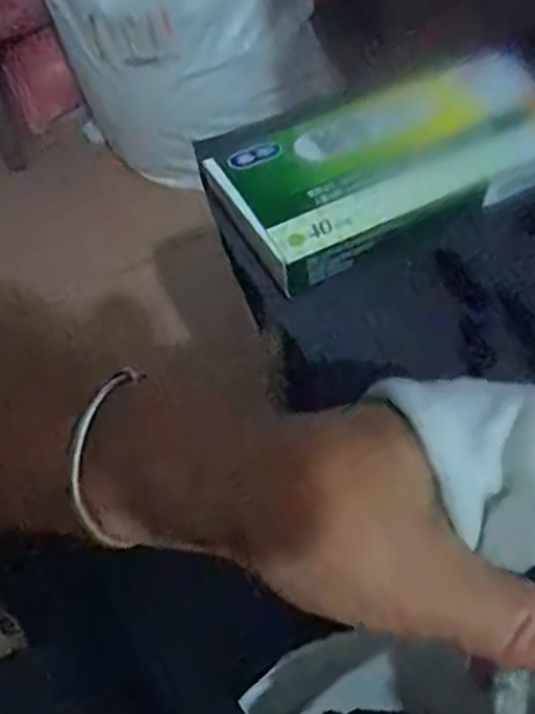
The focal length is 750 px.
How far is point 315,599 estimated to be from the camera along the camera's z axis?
200 mm

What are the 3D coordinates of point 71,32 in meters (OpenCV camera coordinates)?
(-0.296, -0.489, 1.099)

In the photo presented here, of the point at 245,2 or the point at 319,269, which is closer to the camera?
the point at 319,269

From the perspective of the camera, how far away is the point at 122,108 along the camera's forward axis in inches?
41.32

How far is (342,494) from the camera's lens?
0.193 meters

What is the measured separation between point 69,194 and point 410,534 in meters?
1.047

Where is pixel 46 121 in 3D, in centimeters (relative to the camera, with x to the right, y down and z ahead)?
(-37.5, -39.9, 124.4)

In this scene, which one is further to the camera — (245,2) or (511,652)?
(245,2)

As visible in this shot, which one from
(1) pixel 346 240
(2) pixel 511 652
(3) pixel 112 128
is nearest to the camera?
(2) pixel 511 652

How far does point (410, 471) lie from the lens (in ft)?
0.661

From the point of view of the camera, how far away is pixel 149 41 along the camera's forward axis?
0.959m

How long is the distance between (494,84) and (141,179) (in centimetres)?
81.3

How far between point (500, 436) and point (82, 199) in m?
1.032

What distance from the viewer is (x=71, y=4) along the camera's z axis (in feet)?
3.380

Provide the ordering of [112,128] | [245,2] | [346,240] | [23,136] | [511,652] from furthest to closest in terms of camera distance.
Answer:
[23,136] → [112,128] → [245,2] → [346,240] → [511,652]

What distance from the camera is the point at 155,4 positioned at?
36.36 inches

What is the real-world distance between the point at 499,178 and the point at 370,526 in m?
0.233

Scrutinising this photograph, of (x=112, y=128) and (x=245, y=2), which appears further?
(x=112, y=128)

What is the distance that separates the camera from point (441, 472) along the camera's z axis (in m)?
0.202

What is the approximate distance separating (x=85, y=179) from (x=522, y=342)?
0.942 m

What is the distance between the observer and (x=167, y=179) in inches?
44.35

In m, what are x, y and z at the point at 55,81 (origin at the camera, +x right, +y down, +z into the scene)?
(-0.349, -0.453, 1.203)

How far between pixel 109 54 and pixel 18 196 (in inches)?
10.54
